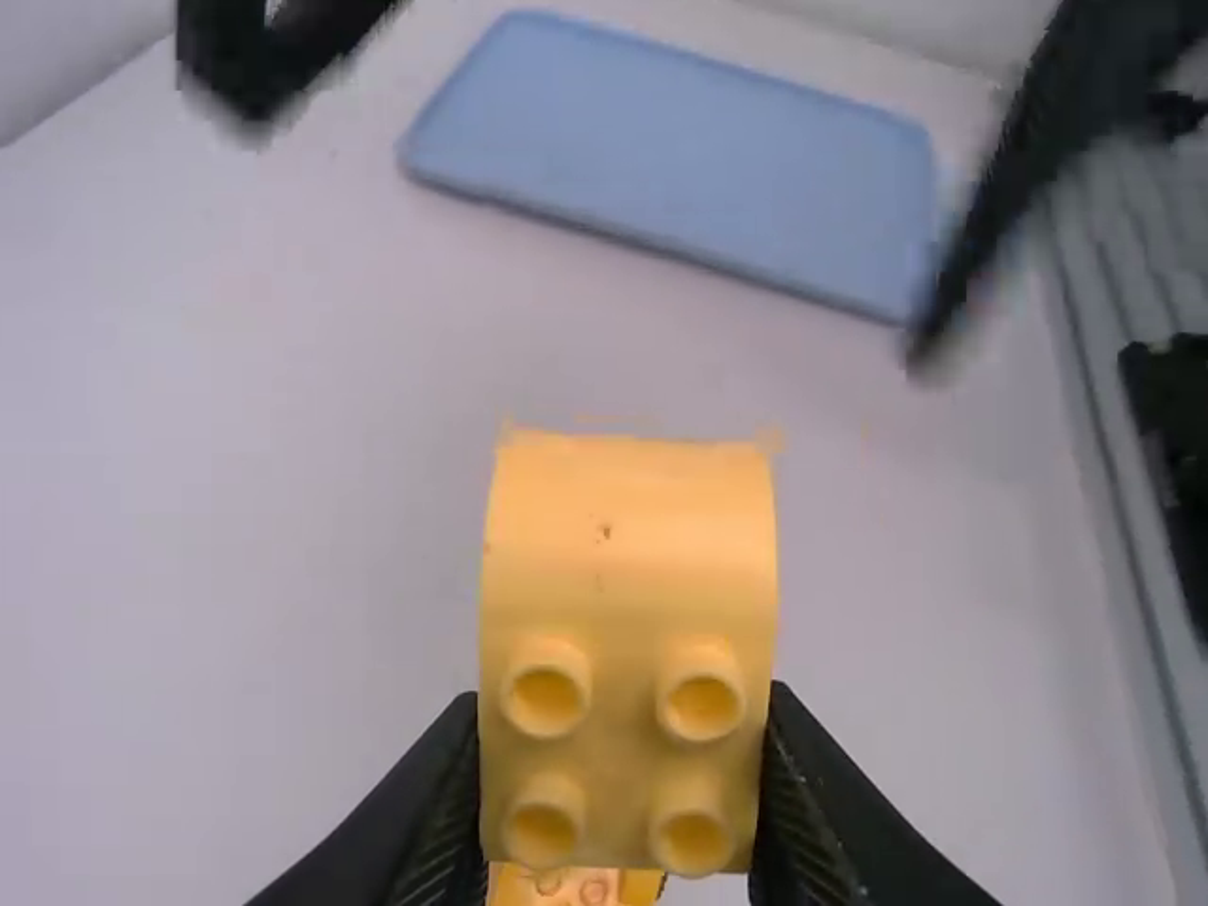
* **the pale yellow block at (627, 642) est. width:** 3.3 centimeters
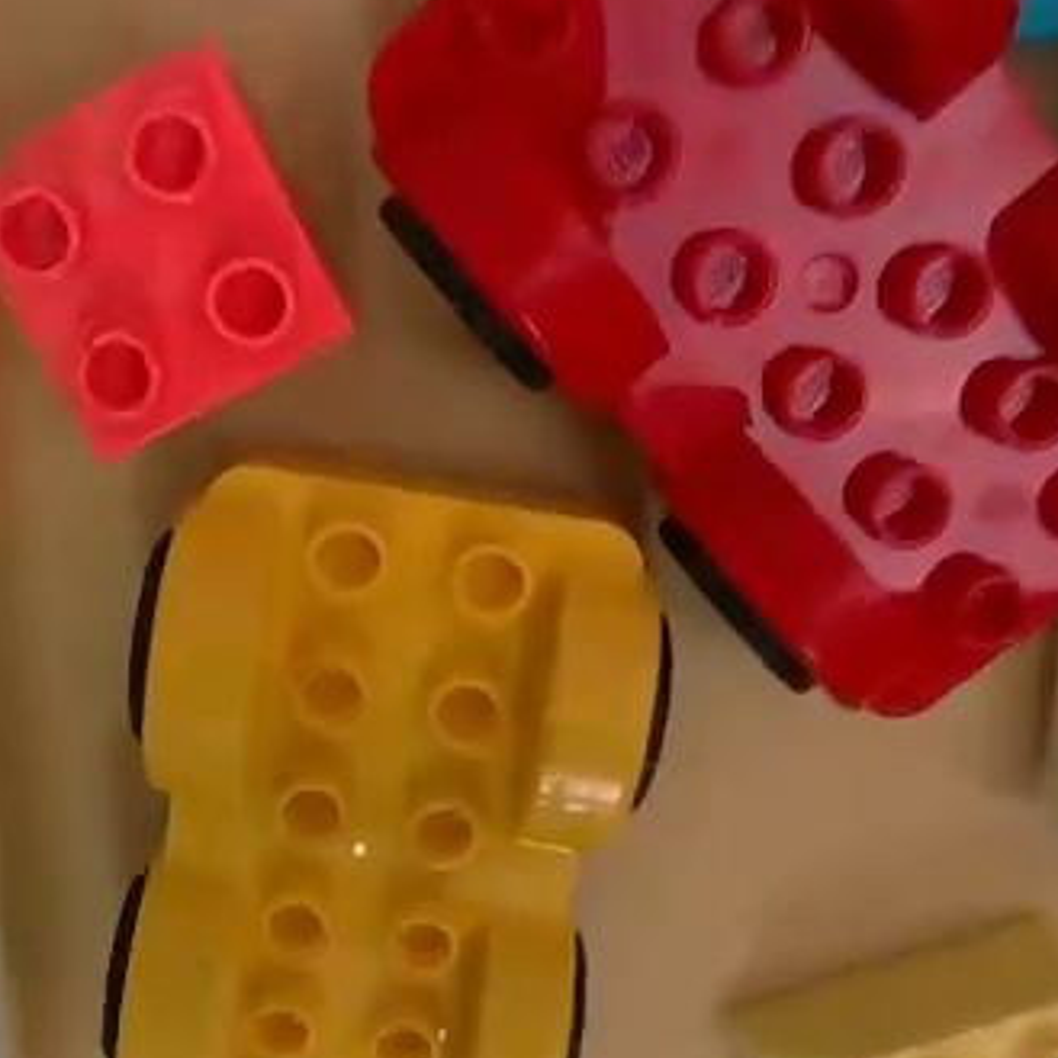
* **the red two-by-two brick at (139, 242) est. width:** 3.2 centimeters
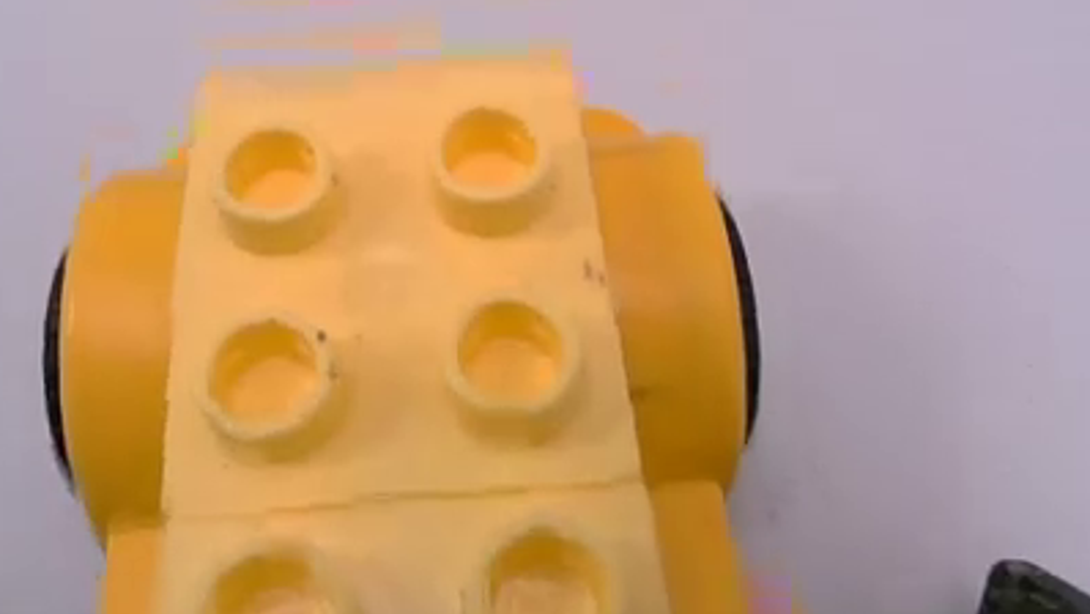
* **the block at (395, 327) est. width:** 3.1 centimeters
